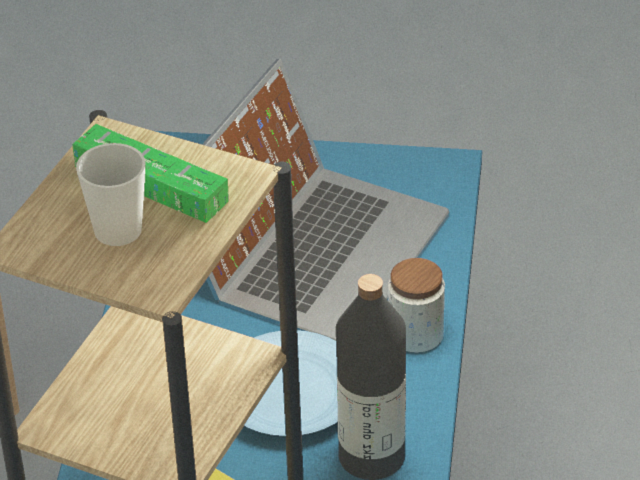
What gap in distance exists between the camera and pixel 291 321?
257.2cm

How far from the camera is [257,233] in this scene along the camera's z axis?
3166 mm

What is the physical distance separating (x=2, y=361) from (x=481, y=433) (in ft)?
5.974

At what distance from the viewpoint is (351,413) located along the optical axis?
278.1 cm

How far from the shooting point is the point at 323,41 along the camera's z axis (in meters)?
5.022

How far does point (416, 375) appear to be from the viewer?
2991 millimetres

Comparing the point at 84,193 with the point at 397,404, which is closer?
the point at 84,193

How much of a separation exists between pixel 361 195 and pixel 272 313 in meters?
0.279

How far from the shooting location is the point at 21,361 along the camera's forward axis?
4.277 meters

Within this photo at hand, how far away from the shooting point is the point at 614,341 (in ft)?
14.047

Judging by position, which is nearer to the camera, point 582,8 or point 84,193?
point 84,193

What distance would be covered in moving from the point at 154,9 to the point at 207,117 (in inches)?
16.86

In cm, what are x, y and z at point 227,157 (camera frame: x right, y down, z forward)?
(-10.3, -9.2, 244.1)

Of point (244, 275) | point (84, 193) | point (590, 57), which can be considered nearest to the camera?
point (84, 193)

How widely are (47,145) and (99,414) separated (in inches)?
89.90

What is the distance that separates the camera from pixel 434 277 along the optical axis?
9.727ft

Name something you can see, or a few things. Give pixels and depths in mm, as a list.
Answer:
- laptop [325, 218]: 3217 mm
- bottle [371, 384]: 2733 mm

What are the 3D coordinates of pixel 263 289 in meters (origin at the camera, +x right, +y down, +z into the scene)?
(-0.080, 0.070, 3.106)
